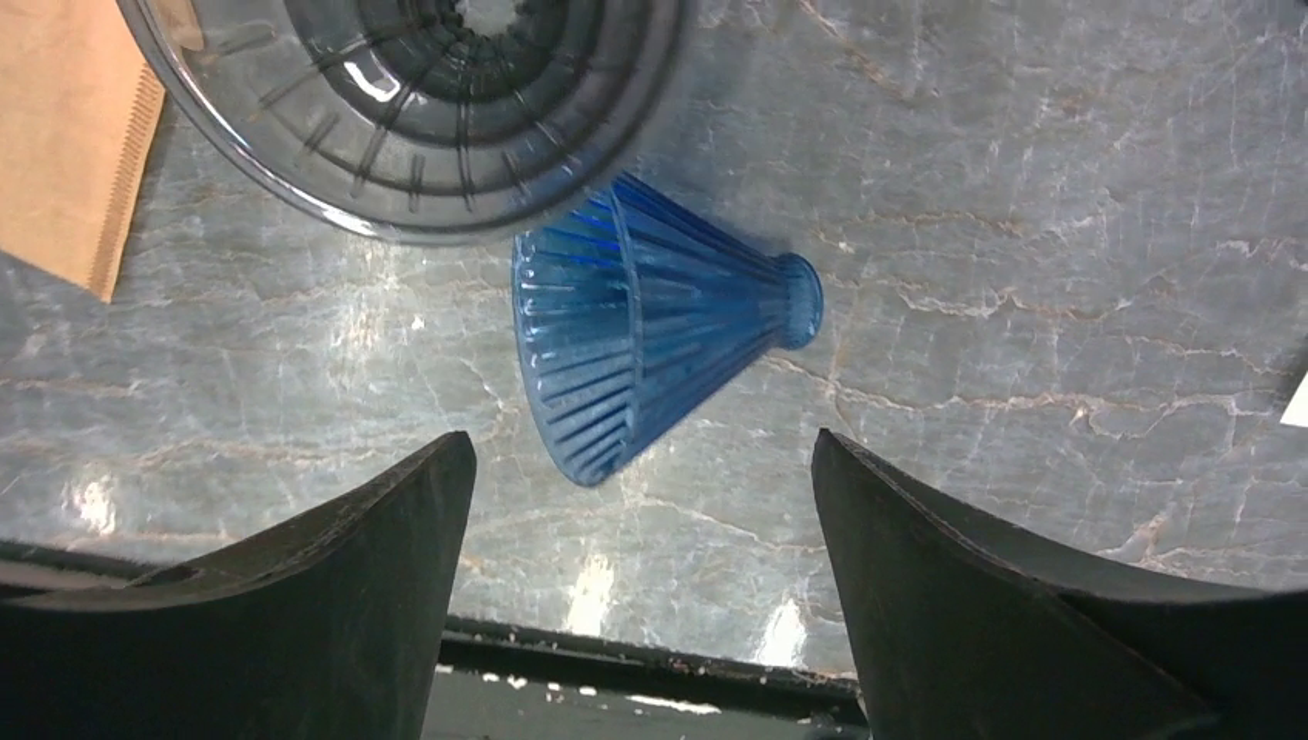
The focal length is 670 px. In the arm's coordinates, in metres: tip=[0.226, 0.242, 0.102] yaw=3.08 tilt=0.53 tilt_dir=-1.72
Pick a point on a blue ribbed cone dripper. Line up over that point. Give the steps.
Blue ribbed cone dripper: at (656, 304)
Where the gripper would land: (631, 343)
Gap right in the picture: about 0.004 m
Gap up in the picture: about 0.025 m
Picture right, in the arm's axes = (cos(yaw), sin(yaw)) = (cos(3.08), sin(3.08)) = (-0.998, 0.062)
Picture up, in the arm's axes = (-sin(yaw), cos(yaw)) = (-0.062, -0.998)
Move = gap right * picture right + gap up * picture up = 0.004 * (-0.998, 0.062) + 0.025 * (-0.062, -0.998) = (-0.006, -0.025) m
Goal = tip + move = (0.226, 0.242) + (-0.006, -0.025) = (0.220, 0.217) m
Length of the move = sqrt((-0.006)^2 + (-0.025)^2) = 0.026 m
Lined up before the move (within 0.02 m)? 0.026 >= 0.02, so no
